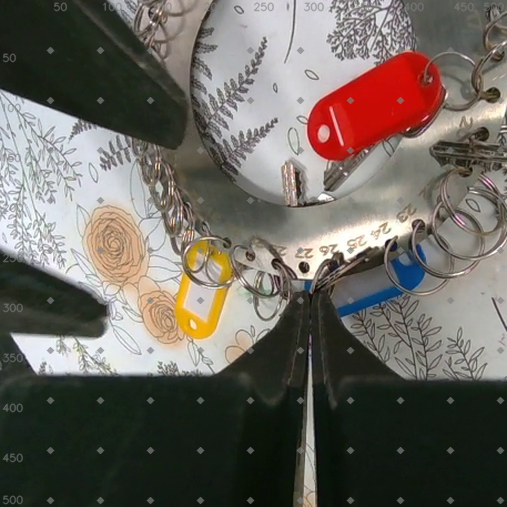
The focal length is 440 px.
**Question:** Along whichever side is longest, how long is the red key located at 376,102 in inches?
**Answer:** 1.8

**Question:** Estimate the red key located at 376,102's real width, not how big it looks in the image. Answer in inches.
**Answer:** 0.9

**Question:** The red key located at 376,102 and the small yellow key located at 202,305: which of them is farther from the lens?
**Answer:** small yellow key

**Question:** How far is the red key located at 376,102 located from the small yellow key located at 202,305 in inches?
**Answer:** 4.6

